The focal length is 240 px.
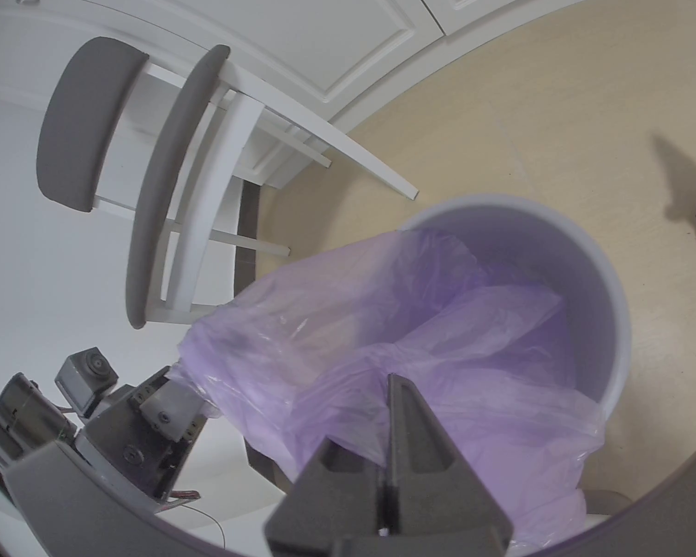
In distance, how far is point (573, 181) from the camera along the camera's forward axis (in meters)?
0.259

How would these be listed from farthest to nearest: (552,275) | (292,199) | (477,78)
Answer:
1. (292,199)
2. (477,78)
3. (552,275)

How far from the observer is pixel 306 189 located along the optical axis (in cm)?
80.1

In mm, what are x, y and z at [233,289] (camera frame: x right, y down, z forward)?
(-463, 50, 937)

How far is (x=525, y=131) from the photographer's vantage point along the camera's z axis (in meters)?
0.314

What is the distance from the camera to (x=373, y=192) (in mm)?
571

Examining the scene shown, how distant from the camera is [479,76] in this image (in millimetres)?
377

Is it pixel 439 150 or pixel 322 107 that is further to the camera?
pixel 322 107

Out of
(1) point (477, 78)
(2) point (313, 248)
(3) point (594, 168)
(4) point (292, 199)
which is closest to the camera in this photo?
(3) point (594, 168)

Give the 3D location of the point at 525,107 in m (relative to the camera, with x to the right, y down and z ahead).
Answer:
(0.334, -0.326, 0.309)

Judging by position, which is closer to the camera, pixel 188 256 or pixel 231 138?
pixel 231 138

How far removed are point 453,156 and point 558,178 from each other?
0.213 m

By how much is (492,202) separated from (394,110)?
57.1cm

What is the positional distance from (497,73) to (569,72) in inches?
6.32

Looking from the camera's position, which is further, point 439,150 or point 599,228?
point 439,150

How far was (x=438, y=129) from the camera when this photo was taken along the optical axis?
1.480 ft

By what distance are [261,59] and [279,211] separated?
570 mm

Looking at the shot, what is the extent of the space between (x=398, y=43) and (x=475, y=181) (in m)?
0.383

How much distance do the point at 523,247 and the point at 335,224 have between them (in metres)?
0.544

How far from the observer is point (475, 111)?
15.25 inches

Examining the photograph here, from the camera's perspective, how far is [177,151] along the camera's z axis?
0.679ft

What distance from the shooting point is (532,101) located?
298 millimetres

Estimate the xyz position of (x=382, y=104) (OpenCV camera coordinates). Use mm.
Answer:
(88, -499, 576)
